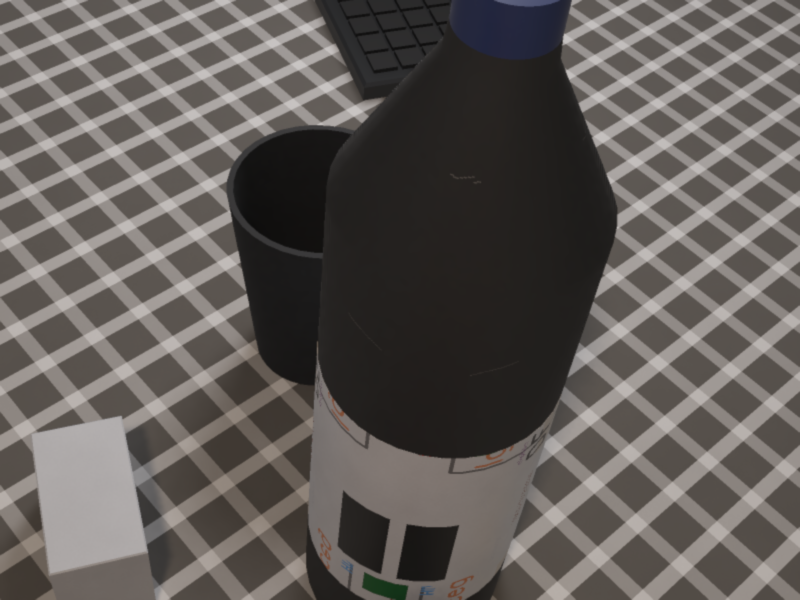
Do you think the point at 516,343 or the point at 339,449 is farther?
the point at 339,449

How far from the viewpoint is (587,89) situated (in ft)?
2.46

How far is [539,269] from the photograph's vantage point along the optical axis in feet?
1.02

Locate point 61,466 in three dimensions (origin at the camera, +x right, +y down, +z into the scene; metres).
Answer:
(-0.143, 0.070, 0.478)

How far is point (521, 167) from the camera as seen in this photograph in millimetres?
299

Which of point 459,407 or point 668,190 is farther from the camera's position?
point 668,190

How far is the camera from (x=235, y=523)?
0.52 meters

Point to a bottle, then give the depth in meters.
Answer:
(451,308), 0.314 meters

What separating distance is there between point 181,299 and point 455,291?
32.1 cm

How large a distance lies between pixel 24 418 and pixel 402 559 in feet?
0.73

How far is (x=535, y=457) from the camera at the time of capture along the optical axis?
406 millimetres

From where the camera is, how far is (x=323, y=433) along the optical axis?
0.41 metres

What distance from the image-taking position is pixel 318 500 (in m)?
0.44

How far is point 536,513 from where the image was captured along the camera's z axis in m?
0.54

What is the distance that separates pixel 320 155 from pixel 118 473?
177 mm

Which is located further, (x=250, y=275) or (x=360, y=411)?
(x=250, y=275)

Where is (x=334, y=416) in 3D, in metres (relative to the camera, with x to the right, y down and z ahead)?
(-0.022, 0.040, 0.389)

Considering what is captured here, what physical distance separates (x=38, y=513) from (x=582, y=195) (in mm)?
320
